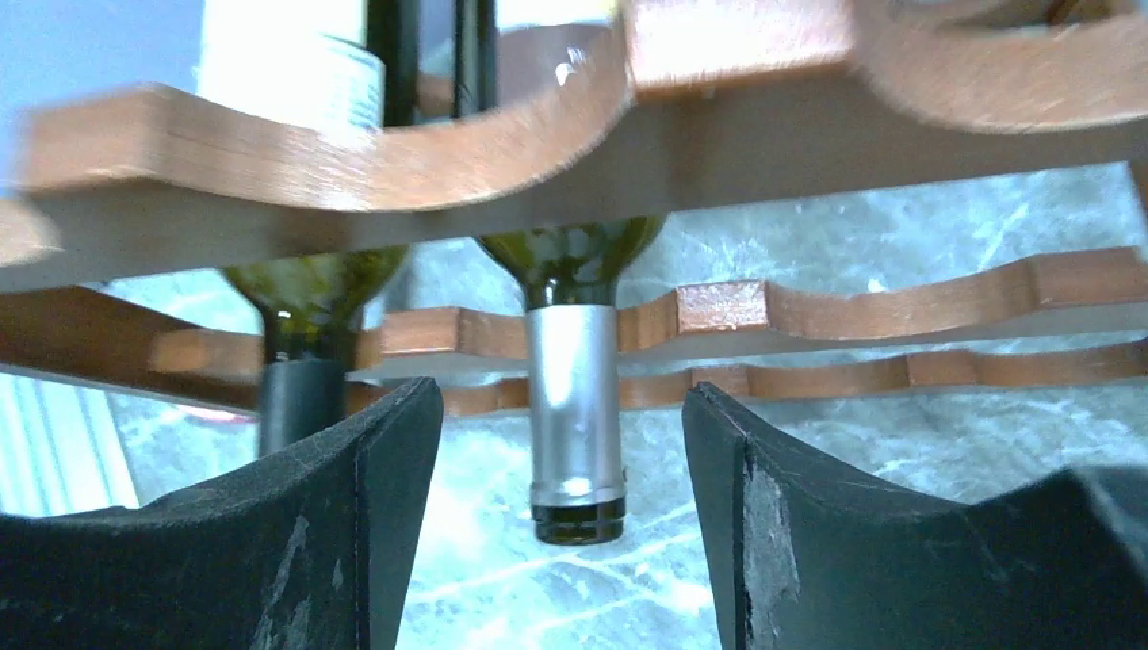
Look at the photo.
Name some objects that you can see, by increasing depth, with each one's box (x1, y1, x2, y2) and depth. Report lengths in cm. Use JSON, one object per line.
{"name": "wooden wine rack", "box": [0, 0, 1148, 410], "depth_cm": 7.4}
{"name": "green wine bottle", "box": [478, 217, 665, 546], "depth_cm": 17.7}
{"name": "green wine bottle", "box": [199, 0, 418, 455], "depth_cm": 19.1}

